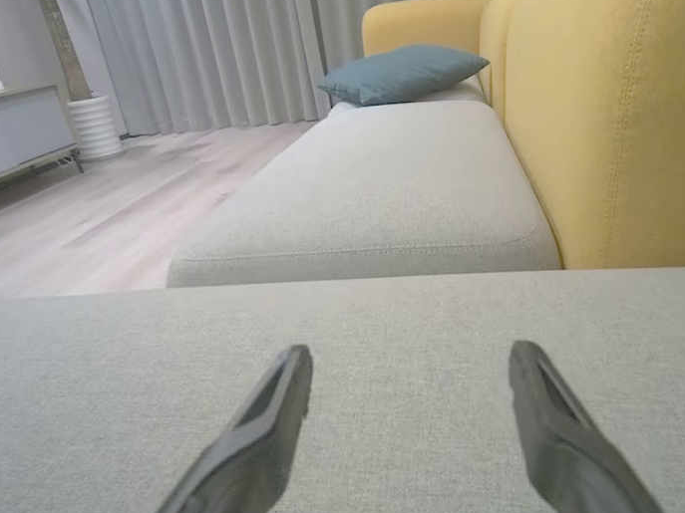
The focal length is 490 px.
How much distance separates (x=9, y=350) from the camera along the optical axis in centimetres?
45.3

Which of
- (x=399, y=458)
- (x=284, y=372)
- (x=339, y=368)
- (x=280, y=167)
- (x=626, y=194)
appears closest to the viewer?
(x=284, y=372)

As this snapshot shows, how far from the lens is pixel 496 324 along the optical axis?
357mm

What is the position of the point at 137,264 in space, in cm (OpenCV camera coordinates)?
(-65.2, 3.2, 166.3)

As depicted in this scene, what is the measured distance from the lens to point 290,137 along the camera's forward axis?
3.361 meters

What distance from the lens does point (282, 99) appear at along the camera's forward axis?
3912mm

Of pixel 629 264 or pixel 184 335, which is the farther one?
pixel 629 264

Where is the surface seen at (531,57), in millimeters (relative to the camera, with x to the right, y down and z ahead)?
(369, -388, 969)

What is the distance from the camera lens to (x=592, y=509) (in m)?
0.063

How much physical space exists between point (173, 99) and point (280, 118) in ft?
2.741

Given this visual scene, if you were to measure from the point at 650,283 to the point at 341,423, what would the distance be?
298mm

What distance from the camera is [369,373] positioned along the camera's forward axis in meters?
0.324

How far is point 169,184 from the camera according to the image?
262.4cm

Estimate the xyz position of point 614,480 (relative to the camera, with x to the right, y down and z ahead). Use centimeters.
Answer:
(4.0, 3.3, 6.5)

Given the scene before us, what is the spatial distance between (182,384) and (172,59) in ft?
13.433

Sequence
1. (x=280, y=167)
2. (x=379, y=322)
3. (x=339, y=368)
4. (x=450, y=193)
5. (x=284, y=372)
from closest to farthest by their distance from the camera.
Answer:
(x=284, y=372) → (x=339, y=368) → (x=379, y=322) → (x=450, y=193) → (x=280, y=167)

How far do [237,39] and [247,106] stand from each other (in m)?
0.448

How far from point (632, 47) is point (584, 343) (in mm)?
327

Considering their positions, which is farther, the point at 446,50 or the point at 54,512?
the point at 446,50

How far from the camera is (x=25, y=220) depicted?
2368mm

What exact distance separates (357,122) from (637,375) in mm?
1195

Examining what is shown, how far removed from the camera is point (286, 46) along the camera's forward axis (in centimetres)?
375.8

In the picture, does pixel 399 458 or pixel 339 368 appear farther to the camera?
pixel 339 368
